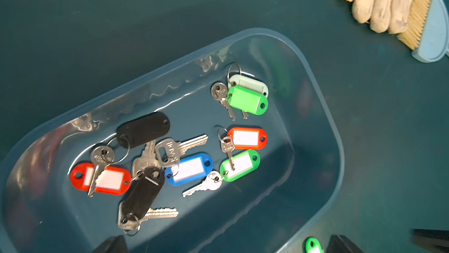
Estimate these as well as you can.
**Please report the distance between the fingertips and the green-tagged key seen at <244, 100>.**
5.9 in.

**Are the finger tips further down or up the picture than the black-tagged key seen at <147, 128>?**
Down.

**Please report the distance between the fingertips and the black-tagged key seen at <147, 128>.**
5.3 in.

